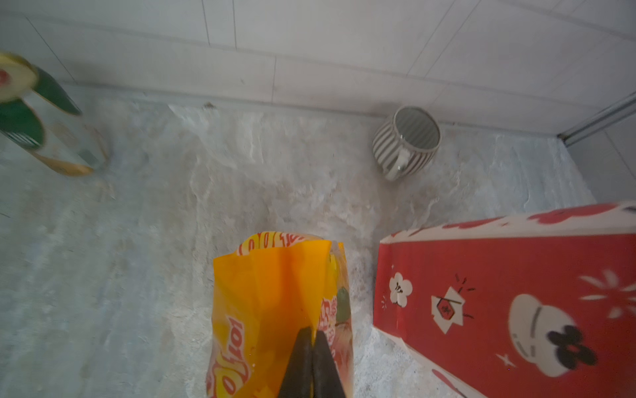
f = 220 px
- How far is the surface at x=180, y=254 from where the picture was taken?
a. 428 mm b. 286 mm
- b.
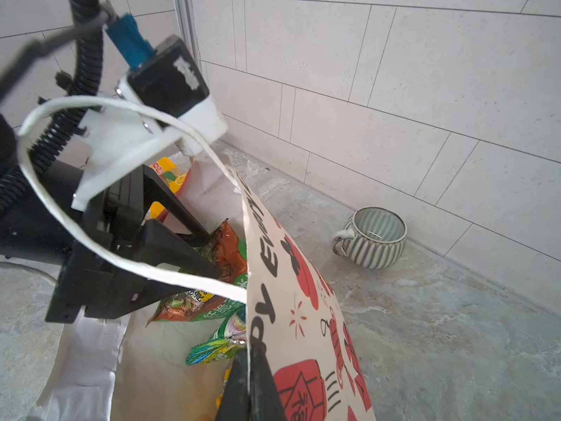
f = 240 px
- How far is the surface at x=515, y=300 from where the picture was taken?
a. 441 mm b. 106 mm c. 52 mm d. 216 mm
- a.
